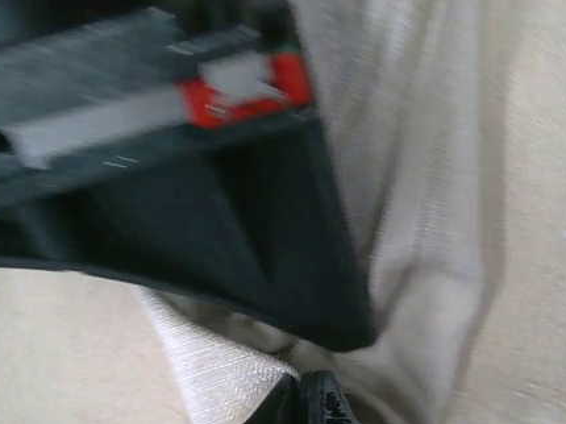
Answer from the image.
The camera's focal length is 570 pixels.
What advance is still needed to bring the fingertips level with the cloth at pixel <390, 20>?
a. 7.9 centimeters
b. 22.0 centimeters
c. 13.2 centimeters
a
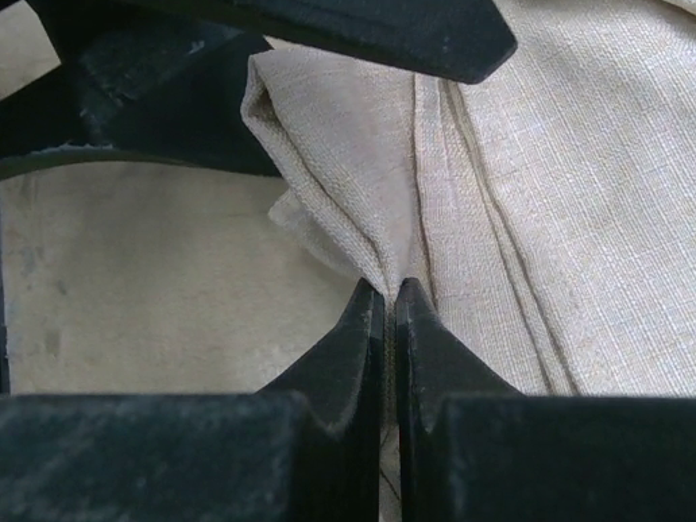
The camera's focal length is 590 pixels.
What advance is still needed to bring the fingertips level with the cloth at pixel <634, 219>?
1.9 centimeters
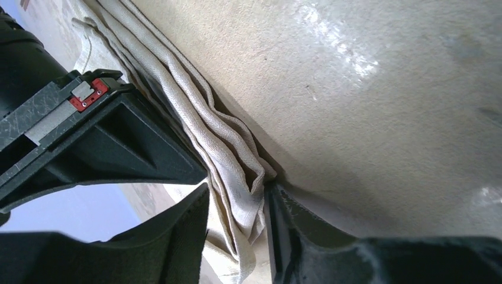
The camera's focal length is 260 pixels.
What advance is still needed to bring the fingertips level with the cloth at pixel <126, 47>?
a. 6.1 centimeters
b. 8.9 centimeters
b
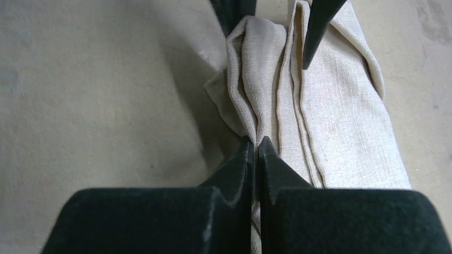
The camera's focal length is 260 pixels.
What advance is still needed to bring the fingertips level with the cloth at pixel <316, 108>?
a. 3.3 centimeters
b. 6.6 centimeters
a
